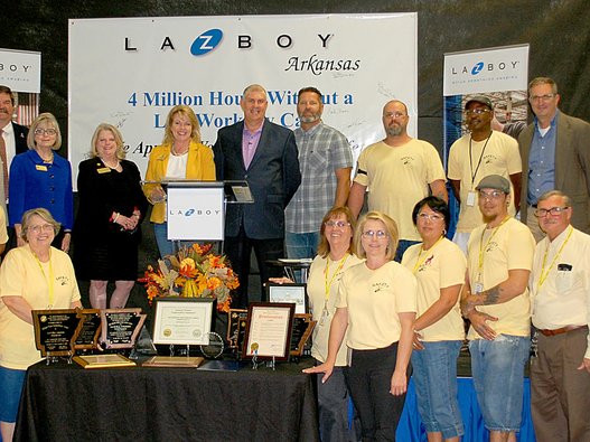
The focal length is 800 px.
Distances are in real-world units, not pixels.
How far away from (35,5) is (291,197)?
2.90 meters

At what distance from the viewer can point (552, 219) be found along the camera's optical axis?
4.18 metres

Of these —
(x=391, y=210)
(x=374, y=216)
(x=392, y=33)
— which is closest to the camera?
(x=374, y=216)

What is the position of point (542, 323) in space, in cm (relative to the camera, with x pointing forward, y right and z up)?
(421, 128, -53)

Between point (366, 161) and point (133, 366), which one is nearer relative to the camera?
point (133, 366)

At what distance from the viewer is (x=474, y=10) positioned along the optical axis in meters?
6.49

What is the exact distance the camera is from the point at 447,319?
420cm

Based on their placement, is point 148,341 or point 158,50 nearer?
point 148,341

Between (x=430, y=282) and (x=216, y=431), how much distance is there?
1328mm

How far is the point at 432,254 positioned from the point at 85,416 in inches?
76.3

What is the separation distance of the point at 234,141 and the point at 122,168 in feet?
2.61

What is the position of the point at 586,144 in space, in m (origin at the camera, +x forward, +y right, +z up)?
(5.37, 1.92, 0.50)

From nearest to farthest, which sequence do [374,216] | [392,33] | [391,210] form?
[374,216] → [391,210] → [392,33]

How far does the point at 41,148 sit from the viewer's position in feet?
18.0

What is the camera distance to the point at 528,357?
4.38 meters

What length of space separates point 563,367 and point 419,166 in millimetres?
1848

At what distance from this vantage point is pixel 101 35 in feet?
21.8

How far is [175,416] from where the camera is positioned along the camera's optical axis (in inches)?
153

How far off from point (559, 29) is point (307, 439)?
4178 millimetres

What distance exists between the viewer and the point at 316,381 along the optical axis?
3.96m

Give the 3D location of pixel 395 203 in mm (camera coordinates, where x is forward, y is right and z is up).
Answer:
(5482, 684, 122)

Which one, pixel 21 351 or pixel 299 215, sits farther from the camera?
pixel 299 215

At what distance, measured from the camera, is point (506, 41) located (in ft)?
21.2
